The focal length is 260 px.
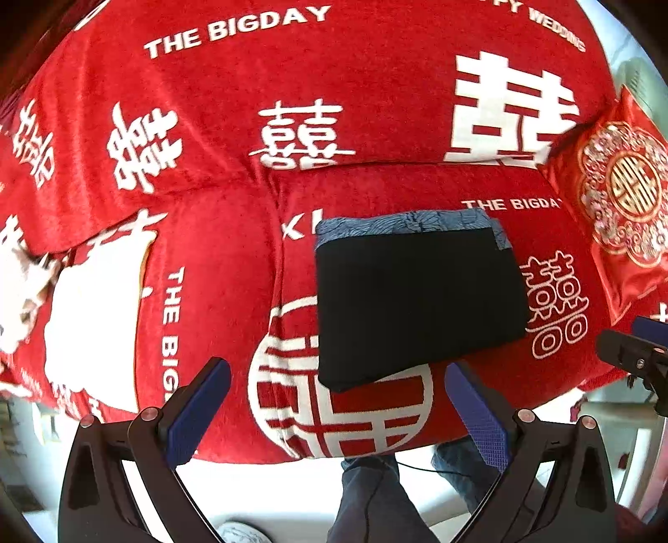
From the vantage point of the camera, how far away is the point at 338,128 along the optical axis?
1.269ft

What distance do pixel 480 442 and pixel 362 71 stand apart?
0.463m

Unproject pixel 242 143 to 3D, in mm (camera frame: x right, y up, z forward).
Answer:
(-170, 250, 397)

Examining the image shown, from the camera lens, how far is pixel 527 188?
42.2 cm

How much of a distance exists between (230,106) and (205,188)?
0.188 meters

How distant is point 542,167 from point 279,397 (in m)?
0.740

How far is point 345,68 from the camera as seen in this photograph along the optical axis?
1.011ft

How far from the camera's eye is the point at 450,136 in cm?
39.2

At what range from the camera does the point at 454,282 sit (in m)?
0.296

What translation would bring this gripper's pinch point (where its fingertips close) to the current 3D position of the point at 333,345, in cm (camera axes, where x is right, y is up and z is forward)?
(-0.4, -4.0, 16.6)

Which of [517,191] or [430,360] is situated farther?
[517,191]

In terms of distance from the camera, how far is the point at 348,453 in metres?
0.329

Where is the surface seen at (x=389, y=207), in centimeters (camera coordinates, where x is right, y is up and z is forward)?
(9.0, 12.6, 42.4)

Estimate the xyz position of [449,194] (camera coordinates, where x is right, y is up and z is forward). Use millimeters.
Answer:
(207, 159, 424)

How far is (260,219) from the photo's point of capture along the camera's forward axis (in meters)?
0.461

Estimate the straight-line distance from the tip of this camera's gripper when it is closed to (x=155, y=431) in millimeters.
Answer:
94

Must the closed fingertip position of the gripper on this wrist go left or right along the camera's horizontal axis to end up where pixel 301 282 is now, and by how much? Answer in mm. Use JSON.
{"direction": "left", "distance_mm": 55}

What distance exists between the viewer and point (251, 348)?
369 millimetres

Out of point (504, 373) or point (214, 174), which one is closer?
point (504, 373)

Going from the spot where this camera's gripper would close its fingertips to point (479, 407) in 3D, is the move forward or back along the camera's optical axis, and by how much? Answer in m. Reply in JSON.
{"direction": "back", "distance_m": 0.055}

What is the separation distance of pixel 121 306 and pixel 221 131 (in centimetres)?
37.9

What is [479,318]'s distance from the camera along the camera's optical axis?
11.07 inches

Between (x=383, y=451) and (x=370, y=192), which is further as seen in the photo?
(x=370, y=192)

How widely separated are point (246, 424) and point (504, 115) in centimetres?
71.5

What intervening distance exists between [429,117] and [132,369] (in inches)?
27.20
